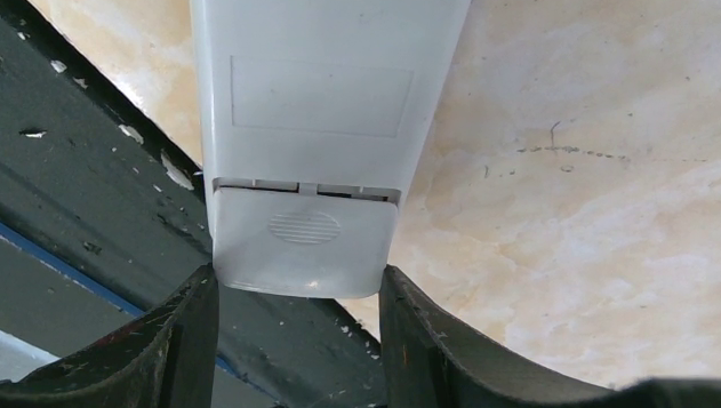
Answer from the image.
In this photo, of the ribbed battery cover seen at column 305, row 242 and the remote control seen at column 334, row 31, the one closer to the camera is the remote control.
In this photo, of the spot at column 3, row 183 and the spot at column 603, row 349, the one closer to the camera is the spot at column 3, row 183.
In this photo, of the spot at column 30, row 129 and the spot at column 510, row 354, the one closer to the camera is the spot at column 510, row 354.
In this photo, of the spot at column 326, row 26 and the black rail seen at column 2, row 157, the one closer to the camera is the spot at column 326, row 26.
